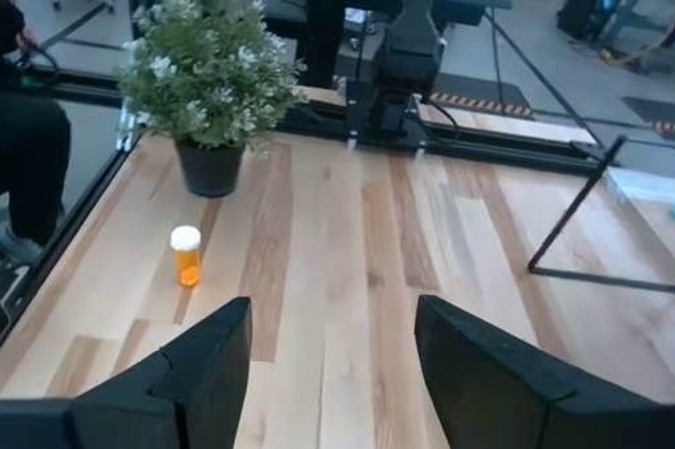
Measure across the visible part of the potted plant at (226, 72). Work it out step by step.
Real size ~ 16.5 cm
Edge pixels: (148, 132), (276, 36)
Apparent size = sqrt((276 - 148)**2 + (132 - 36)**2) = 160 px
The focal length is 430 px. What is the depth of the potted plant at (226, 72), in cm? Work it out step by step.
Depth = focal length * real size / apparent size = 430 * 16.5 / 160 = 44.3 cm
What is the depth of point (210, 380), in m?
0.070
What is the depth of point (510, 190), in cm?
63.6
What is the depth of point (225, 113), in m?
0.420
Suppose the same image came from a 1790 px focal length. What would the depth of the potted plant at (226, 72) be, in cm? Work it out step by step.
Depth = focal length * real size / apparent size = 1790 * 16.5 / 160 = 184.6 cm
